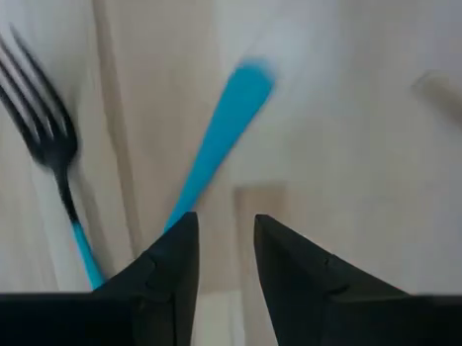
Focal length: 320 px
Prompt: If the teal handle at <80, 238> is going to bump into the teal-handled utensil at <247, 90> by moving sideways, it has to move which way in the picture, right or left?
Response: right

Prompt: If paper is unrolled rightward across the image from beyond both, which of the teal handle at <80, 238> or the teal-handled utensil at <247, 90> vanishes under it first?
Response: the teal handle

